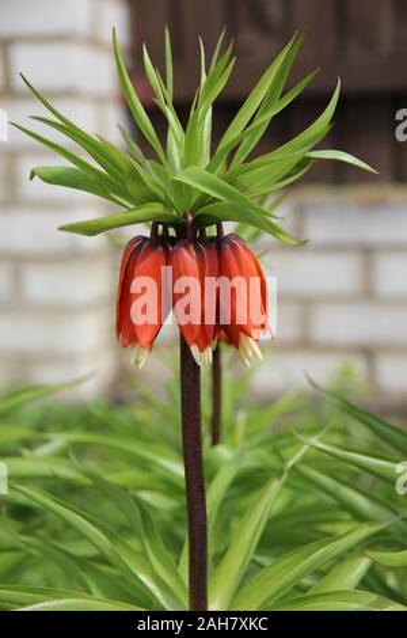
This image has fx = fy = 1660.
**Depth estimate for the red bell-shaped flower near <143, 295>, please.
a: 0.78 m
b: 2.13 m
c: 3.52 m
d: 1.29 m**
d

**what depth is the thick flower stem near <194, 475> at
a: 1.35 m
b: 0.77 m**
a

**How far away from the viewer does the green foliage near <190, 151> sit?
a: 1.34 m
b: 2.13 m
c: 0.53 m
d: 0.85 m**
a

**Do you think pixel <139, 326> or pixel <276, 534> is closer to the camera?
a: pixel <139, 326>
b: pixel <276, 534>**
a

**Find the depth of pixel <244, 329>.
a: 2.22 m
b: 1.31 m**
b

**Tell me if pixel <193, 221> is nearer to the camera than 2 m.
a: Yes
b: No**
a

**Estimate the real-world distance between the red bell-shaped flower near <143, 295> and the green foliage near <190, 151>.
a: 0.13 m
b: 0.03 m
c: 0.07 m**
a

